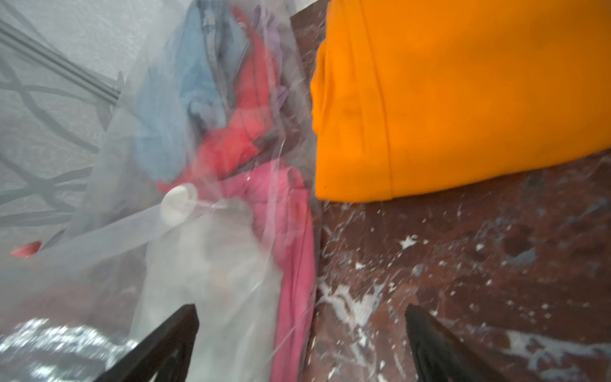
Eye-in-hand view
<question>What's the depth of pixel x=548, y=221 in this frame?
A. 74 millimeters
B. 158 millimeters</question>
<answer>B. 158 millimeters</answer>
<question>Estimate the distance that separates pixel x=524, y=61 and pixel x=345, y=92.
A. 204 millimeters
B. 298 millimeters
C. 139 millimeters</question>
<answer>C. 139 millimeters</answer>
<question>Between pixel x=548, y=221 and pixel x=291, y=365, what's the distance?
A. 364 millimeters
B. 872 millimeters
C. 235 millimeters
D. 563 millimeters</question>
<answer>C. 235 millimeters</answer>
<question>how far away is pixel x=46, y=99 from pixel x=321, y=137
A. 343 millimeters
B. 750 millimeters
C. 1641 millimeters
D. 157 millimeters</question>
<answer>B. 750 millimeters</answer>
